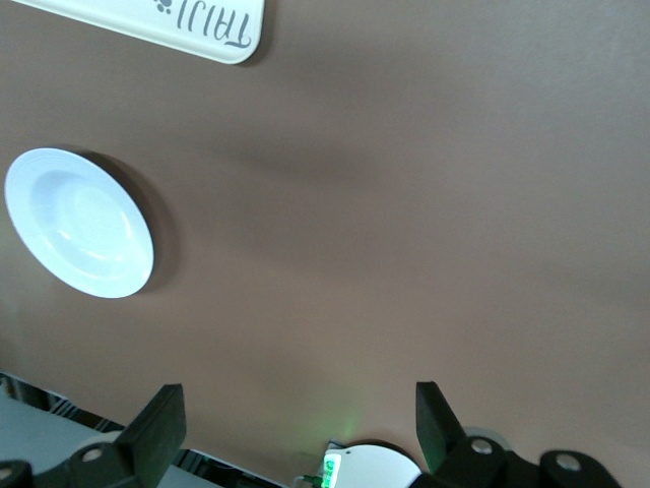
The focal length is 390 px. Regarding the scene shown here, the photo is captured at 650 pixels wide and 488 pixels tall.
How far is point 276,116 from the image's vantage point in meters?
0.42

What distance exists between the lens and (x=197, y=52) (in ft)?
1.32

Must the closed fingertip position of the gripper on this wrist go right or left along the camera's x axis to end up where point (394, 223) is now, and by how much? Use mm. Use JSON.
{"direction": "right", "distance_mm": 86}

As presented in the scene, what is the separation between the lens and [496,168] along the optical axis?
38.5 cm

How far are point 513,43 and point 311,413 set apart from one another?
56.6 cm

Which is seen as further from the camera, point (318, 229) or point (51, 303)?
point (51, 303)

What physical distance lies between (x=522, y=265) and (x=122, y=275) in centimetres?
51.8

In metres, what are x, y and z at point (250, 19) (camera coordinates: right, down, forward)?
(-0.074, -0.217, 0.375)

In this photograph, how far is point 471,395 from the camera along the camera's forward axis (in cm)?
52.9

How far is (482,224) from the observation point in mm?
414

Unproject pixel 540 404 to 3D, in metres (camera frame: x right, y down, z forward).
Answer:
(0.277, 0.206, 0.506)

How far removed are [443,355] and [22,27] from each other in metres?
0.63

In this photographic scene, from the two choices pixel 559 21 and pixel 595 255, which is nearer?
pixel 559 21

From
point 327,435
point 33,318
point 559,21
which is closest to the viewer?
point 559,21

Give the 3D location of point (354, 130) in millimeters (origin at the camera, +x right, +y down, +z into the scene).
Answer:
(28, -118, 402)

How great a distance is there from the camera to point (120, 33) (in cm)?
41.6

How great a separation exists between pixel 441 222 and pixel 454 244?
0.03 metres

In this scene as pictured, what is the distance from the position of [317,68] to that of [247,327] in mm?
367

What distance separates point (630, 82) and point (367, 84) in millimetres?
222

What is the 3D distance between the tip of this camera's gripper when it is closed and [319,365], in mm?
427

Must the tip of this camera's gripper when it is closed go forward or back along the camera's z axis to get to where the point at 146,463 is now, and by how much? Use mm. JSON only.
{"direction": "back", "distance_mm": 46}

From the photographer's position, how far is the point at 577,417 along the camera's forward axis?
0.50m

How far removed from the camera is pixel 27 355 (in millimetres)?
771

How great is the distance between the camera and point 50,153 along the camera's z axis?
46.9 cm

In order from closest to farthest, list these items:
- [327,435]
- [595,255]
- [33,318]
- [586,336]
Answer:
[595,255] → [586,336] → [327,435] → [33,318]

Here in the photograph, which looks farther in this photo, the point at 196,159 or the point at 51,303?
the point at 51,303

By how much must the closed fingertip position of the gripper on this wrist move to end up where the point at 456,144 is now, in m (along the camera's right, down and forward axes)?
(0.137, -0.158, 0.220)
